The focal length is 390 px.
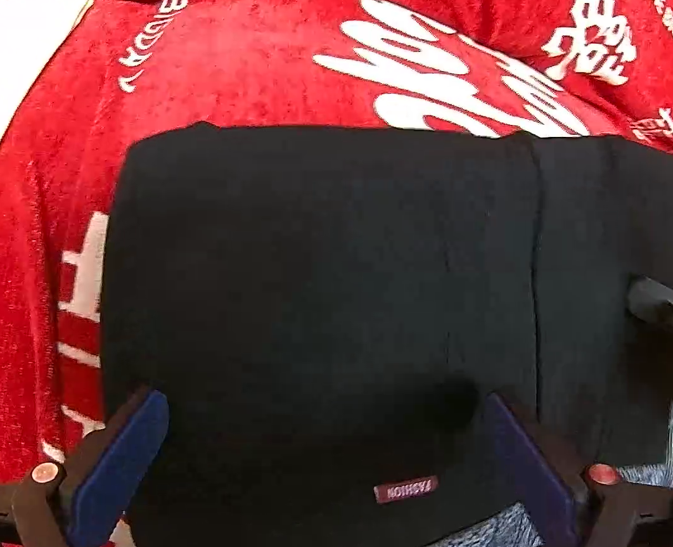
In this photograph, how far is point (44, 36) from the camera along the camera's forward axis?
0.656ft

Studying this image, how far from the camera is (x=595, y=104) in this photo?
0.48 meters

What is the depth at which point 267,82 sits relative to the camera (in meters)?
0.24

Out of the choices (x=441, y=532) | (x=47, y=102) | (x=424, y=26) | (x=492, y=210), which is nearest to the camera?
(x=441, y=532)

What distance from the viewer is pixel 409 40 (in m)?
0.35

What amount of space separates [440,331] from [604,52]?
22.05 inches

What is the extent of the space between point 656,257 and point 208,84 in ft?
0.93

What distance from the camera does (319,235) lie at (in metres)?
0.12

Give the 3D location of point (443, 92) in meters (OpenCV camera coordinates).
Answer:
(0.094, -0.157, 0.307)

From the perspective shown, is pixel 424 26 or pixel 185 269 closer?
pixel 185 269

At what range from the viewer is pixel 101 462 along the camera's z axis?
0.07 m

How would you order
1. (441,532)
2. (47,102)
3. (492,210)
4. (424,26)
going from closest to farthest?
(441,532) < (492,210) < (47,102) < (424,26)

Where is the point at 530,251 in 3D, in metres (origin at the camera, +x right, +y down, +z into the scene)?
(0.074, -0.009, 0.137)

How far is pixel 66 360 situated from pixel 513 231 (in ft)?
0.65

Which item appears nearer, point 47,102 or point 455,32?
point 47,102

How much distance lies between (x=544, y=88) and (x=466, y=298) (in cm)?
45.7

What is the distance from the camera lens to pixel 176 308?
11.3 centimetres

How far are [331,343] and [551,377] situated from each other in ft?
0.27

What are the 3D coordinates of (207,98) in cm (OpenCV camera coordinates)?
(-8.2, -11.3, 22.6)

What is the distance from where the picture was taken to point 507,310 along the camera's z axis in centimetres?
12.9

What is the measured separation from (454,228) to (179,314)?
9.5cm

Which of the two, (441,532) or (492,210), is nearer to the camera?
(441,532)

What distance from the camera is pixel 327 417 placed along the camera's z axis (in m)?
0.11
